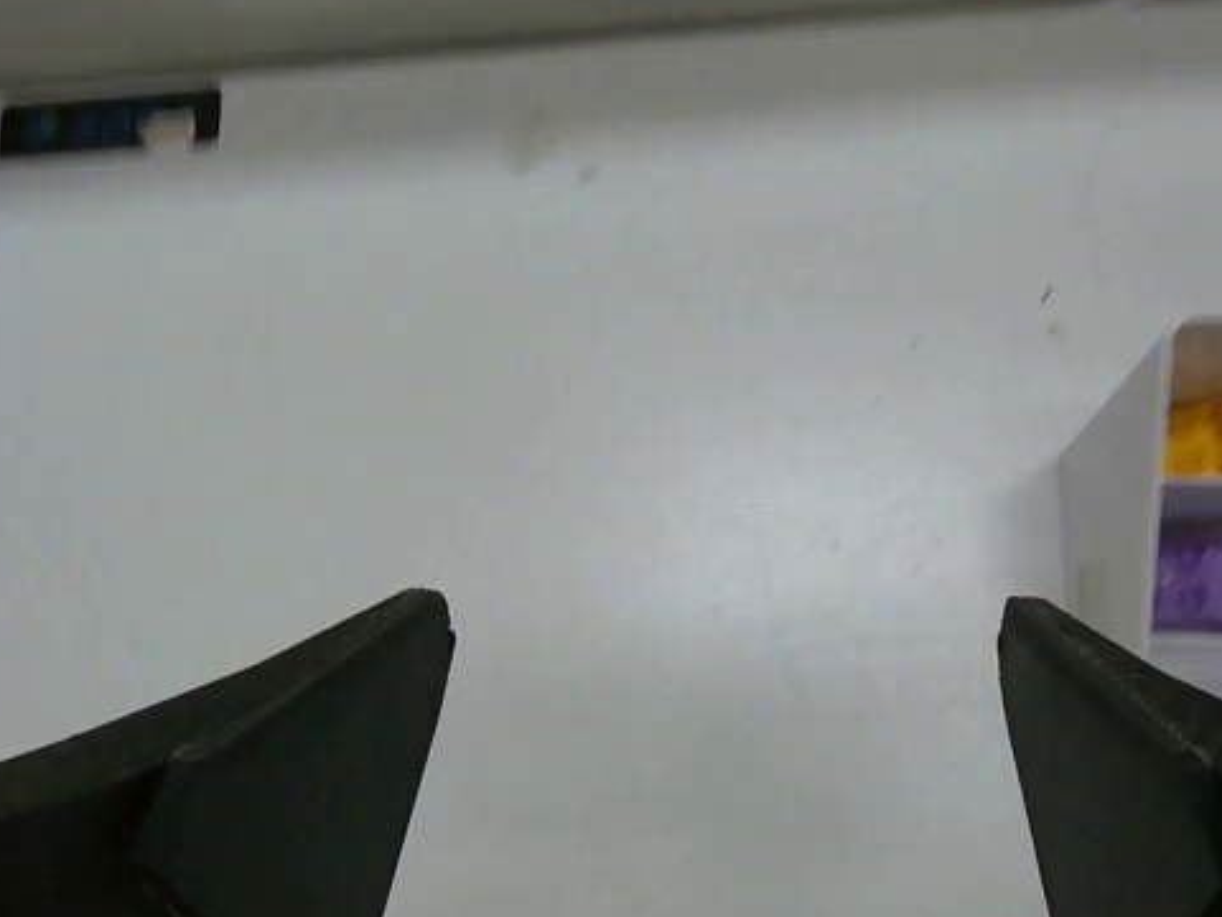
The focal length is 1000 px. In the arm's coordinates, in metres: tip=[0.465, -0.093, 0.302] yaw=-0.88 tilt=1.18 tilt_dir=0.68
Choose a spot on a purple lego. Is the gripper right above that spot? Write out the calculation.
Purple lego: at (1207, 584)
Going straight down, the gripper lands at: (734, 739)
Offset right in the picture ≈ 0.178 m
Offset up in the picture ≈ 0.053 m
Picture right, in the arm's axes = (cos(yaw), sin(yaw)) = (cos(-0.88), sin(-0.88)) = (0.637, -0.771)
Picture up, in the arm's axes = (-sin(yaw), cos(yaw)) = (0.771, 0.637)
Move = offset right · picture right + offset up · picture up = 0.178 · (0.637, -0.771) + 0.053 · (0.771, 0.637) = (0.154, -0.103) m
New position = tip + move = (0.465, -0.093) + (0.154, -0.103) = (0.619, -0.196) m
Distance to move = √(0.154² + (-0.103)²) = 0.185 m
Lined up (within 0.02 m)? 0.185 ≥ 0.02, so no
